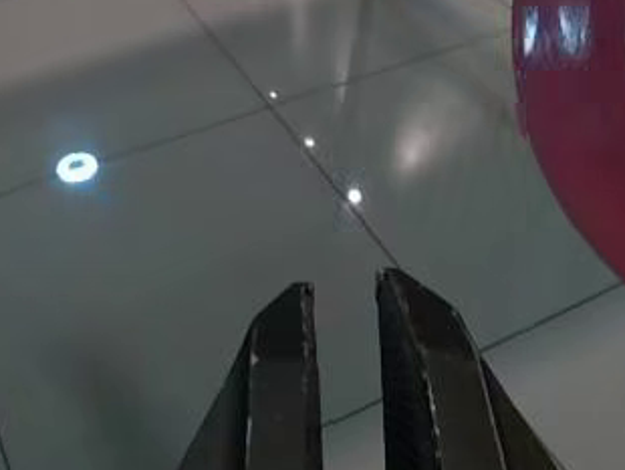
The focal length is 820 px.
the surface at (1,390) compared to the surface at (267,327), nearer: The surface at (267,327)
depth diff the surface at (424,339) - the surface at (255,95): -46.7 in
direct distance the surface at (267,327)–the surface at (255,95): 47.6 in
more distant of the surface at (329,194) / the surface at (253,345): The surface at (329,194)
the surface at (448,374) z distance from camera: 3.3 in
